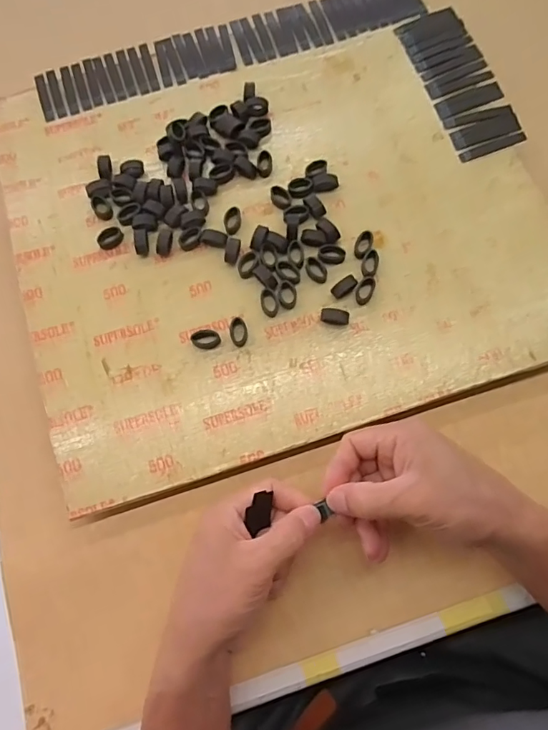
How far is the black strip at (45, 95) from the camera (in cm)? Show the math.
Edges: (37, 75), (51, 121)
Real span ~ 4.6 cm
Apparent span = sqrt((51 - 37)**2 + (121 - 75)**2) = 48 px
Focal length ~ 500 px
Depth = focal length * real span / apparent span = 500 * 4.6 / 48 = 47.9 cm
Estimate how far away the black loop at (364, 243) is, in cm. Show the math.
Edges: (368, 230), (359, 260)
Real span ~ 2.5 cm
Apparent span = sqrt((368 - 359)**2 + (260 - 230)**2) = 31 px
Depth = focal length * real span / apparent span = 500 * 2.5 / 31 = 40.3 cm
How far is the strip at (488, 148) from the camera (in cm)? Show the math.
Edges: (459, 158), (525, 134)
Real span ~ 6.1 cm
Apparent span = sqrt((525 - 459)**2 + (158 - 134)**2) = 70 px
Depth = focal length * real span / apparent span = 500 * 6.1 / 70 = 43.6 cm
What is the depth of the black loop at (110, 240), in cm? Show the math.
Edges: (97, 238), (123, 238)
Real span ~ 2.2 cm
Apparent span = 123 - 97 = 26 px
Depth = focal length * real span / apparent span = 500 * 2.2 / 26 = 42.3 cm
